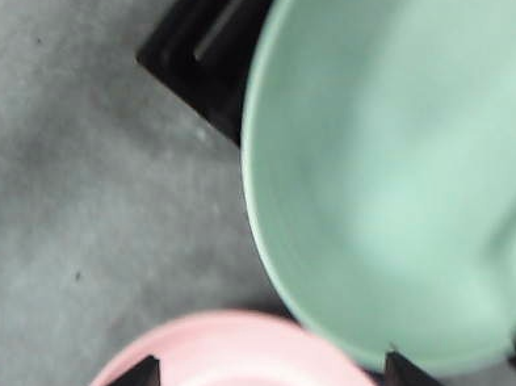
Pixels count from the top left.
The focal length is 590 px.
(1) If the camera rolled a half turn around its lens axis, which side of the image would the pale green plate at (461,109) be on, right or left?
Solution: Left
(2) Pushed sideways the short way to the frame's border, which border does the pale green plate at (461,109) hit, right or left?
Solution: Right
